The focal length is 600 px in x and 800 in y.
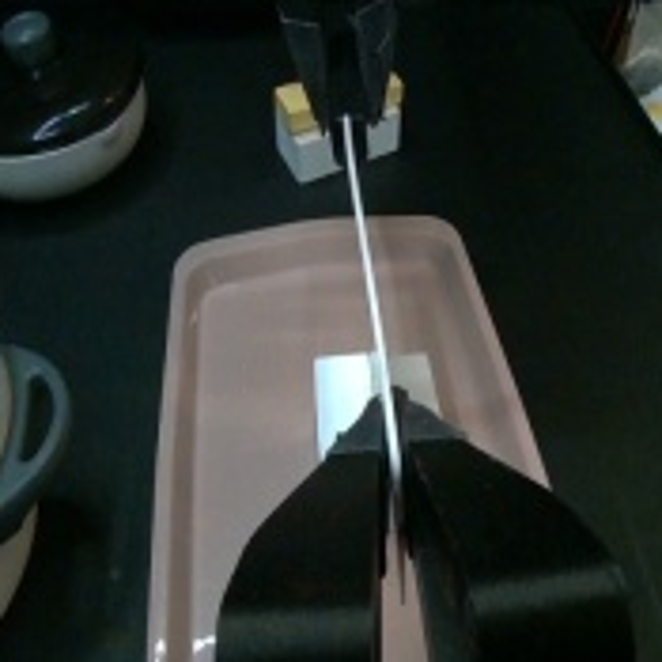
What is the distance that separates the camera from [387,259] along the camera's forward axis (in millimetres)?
322

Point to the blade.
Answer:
(361, 232)

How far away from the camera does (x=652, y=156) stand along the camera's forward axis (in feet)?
1.265

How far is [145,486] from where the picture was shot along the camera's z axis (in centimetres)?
24.6

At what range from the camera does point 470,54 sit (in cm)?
46.9

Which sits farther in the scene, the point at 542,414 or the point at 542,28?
the point at 542,28

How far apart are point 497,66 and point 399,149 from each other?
12.7 centimetres

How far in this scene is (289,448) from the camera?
0.832 ft

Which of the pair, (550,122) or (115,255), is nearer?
(115,255)

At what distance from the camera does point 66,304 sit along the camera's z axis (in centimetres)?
31.0

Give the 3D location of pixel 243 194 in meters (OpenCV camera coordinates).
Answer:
(-0.051, -0.061, 0.362)

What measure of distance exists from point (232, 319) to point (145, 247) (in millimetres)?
71

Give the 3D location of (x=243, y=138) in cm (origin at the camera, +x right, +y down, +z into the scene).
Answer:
(-5.7, -9.5, 39.7)

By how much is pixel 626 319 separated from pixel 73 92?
0.317 m

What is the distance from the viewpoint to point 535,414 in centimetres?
26.3

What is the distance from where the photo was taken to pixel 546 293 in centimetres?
31.0

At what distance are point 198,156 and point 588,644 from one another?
0.354 meters

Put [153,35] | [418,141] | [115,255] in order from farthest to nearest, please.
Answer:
[153,35] → [418,141] → [115,255]
